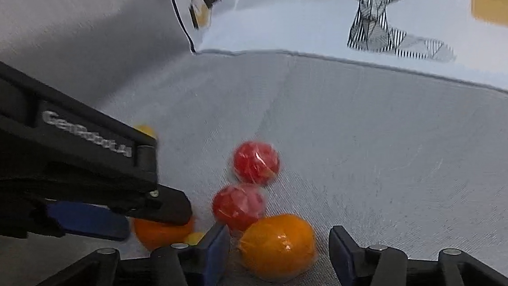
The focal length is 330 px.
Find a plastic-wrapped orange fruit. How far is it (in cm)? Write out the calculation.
Position in the image: (276, 247)
Opposite edges: (241, 256), (314, 241)
Apparent size = √((314 − 241)² + (256 − 241)²) = 75 px
Real size ≈ 3.9 cm
Depth = focal length × real size ÷ apparent size = 330 × 3.9 ÷ 75 = 17.2 cm
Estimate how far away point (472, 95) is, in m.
0.276
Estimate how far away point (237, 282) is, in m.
0.178
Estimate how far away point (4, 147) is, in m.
0.067
